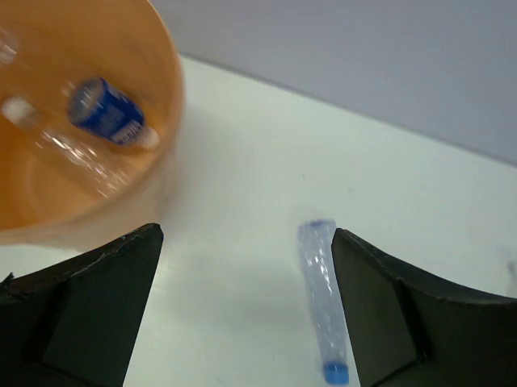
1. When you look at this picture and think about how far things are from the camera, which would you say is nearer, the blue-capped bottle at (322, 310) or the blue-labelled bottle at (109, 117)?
The blue-labelled bottle.
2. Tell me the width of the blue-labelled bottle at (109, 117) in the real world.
5.7cm.
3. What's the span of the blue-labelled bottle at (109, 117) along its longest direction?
10.3cm.
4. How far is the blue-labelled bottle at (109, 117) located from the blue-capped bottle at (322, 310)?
38.0cm.
